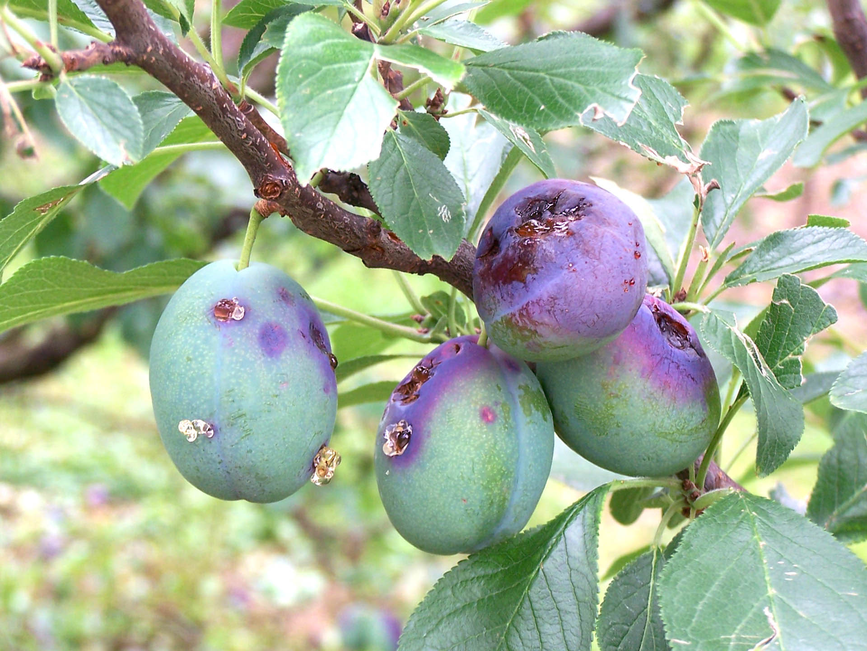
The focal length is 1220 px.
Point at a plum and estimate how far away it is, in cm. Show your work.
Location: (244, 384)
Opposite edges: (223, 260), (264, 500)
Apparent span = √((264 − 223)² + (500 − 260)²) = 243 px
Actual span ≈ 4.8 cm
Distance from the camera = focal length × actual span ÷ apparent span = 1220 × 4.8 ÷ 243 = 24.1 cm
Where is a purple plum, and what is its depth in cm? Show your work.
Location: (464, 448)
Opposite edges: (440, 552), (487, 349)
Apparent span = √((487 − 440)² + (552 − 349)²) = 208 px
Actual span ≈ 4.3 cm
Distance from the camera = focal length × actual span ÷ apparent span = 1220 × 4.3 ÷ 208 = 25.2 cm
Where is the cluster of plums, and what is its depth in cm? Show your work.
Location: (459, 388)
Opposite edges: (155, 410), (701, 349)
Apparent span = √((701 − 155)² + (410 − 349)²) = 549 px
Actual span ≈ 11.1 cm
Distance from the camera = focal length × actual span ÷ apparent span = 1220 × 11.1 ÷ 549 = 24.7 cm
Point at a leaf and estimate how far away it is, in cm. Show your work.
Location: (556, 81)
Opposite edges: (464, 84), (634, 77)
Apparent span = √((634 − 464)² + (84 − 77)²) = 170 px
Actual span ≈ 3.1 cm
Distance from the camera = focal length × actual span ÷ apparent span = 1220 × 3.1 ÷ 170 = 22.2 cm
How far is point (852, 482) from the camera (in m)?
0.300
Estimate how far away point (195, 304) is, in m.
0.242
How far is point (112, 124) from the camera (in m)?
0.207
